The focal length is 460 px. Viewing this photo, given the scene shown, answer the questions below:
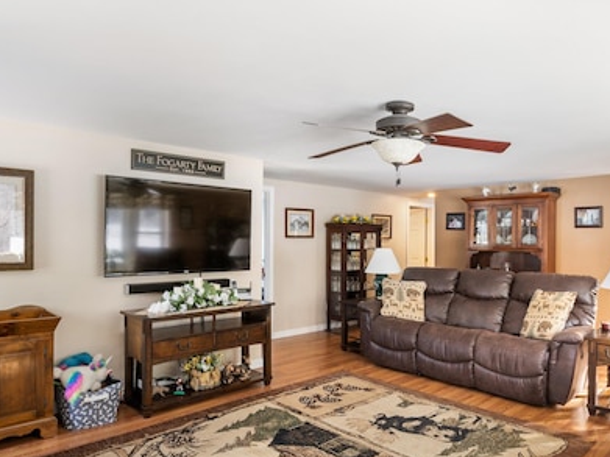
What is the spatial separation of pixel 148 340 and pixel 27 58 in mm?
2131

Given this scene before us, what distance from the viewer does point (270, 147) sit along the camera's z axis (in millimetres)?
4376

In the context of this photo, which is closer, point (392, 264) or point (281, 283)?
point (392, 264)

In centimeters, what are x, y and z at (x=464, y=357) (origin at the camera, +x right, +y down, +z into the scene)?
(149, 121, 421)

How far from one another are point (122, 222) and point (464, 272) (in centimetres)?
357

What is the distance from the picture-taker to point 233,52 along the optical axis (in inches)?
89.2

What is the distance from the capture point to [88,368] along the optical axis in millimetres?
3530

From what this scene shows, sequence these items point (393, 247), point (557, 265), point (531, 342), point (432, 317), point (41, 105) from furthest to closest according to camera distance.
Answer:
point (393, 247) > point (557, 265) > point (432, 317) > point (531, 342) > point (41, 105)

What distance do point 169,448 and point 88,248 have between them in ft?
5.96

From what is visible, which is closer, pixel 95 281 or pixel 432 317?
pixel 95 281

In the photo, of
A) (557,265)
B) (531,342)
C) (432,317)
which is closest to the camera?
(531,342)

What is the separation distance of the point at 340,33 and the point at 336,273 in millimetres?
5172

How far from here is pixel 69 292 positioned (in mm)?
3797

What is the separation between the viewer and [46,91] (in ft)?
9.49

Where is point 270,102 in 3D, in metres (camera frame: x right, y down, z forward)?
(-0.22, -0.81, 3.03)

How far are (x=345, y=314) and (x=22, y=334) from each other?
354 centimetres

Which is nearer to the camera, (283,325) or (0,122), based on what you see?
(0,122)

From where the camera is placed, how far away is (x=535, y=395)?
3.73 meters

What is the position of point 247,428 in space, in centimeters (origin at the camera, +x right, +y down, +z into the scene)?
(-41, 145, 328)

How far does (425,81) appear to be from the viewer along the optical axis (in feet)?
8.56

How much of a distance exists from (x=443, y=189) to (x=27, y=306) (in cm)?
601

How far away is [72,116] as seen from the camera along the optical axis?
3.44m

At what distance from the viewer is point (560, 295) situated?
4.20 metres
